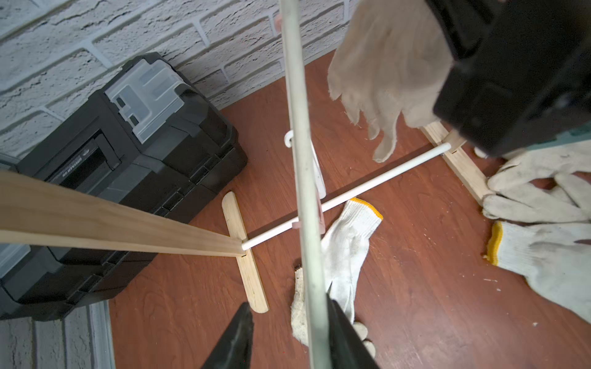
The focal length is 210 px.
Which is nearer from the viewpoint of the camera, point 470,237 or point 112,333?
point 470,237

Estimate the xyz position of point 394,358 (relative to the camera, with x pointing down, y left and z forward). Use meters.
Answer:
(0.247, -0.163, 0.325)

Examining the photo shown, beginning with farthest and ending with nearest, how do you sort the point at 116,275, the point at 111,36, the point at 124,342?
1. the point at 124,342
2. the point at 116,275
3. the point at 111,36

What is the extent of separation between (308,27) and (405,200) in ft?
1.337

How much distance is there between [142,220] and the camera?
6.40 inches

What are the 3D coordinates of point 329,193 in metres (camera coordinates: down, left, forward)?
(0.006, -0.076, 0.409)

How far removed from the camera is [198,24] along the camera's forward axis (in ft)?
1.234

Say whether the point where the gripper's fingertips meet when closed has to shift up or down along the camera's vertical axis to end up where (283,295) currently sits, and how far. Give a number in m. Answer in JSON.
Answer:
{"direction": "down", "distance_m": 0.130}

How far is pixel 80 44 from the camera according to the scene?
328mm

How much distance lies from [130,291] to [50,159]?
0.891 ft

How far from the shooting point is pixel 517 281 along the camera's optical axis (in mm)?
323

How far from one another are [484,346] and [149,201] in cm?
54.9

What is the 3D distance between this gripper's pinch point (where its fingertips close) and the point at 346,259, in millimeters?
274

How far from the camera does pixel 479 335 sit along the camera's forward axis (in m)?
0.314

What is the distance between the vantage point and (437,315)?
33.0cm

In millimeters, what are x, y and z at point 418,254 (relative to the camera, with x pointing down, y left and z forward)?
(104, -219, 356)

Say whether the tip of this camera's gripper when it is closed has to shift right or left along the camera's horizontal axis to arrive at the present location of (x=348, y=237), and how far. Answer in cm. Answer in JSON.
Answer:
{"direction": "right", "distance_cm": 10.0}

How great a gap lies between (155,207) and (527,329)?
59.5 centimetres

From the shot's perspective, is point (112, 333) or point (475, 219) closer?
point (475, 219)

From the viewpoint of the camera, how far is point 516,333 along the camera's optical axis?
307 millimetres

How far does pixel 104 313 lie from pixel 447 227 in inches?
27.57

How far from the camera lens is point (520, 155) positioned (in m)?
0.347

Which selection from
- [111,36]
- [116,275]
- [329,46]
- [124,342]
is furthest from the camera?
[329,46]

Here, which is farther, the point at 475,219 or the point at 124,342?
the point at 124,342

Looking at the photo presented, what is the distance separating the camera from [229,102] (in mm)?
537

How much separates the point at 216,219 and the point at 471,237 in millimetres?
471

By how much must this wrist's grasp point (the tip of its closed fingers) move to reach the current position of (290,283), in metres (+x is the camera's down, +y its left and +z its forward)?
(0.109, 0.002, 0.286)
